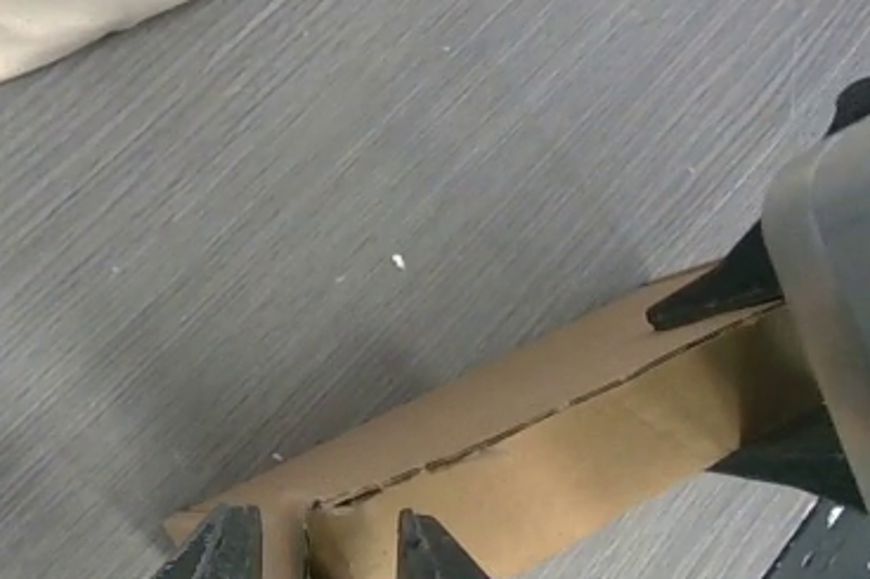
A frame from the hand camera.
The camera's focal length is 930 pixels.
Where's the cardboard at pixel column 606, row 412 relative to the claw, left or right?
Right.
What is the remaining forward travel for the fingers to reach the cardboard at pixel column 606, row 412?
1.3 in more.
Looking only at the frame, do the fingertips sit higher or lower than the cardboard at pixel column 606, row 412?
In the frame, the fingertips appear lower than the cardboard at pixel column 606, row 412.
